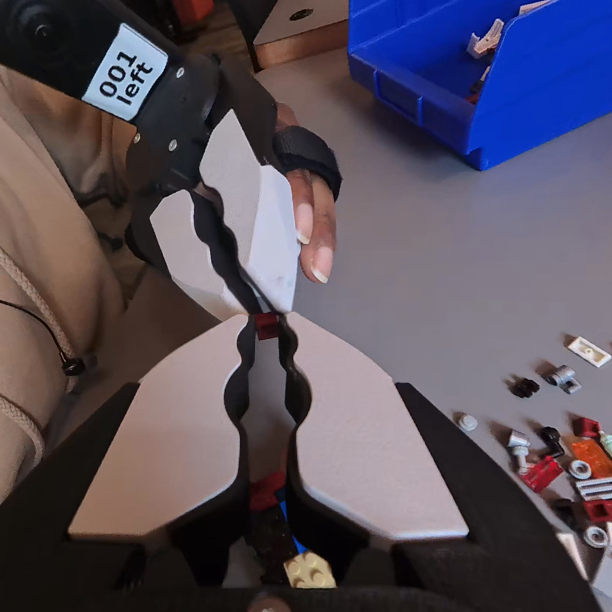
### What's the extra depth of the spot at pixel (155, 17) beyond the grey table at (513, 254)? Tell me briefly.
Just about 3412 mm.

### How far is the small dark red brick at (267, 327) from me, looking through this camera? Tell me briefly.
I'd estimate 146 mm.

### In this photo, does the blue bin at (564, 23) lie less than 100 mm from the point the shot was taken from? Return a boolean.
false

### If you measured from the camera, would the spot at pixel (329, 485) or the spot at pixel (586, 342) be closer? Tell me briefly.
The spot at pixel (329, 485), it seems.

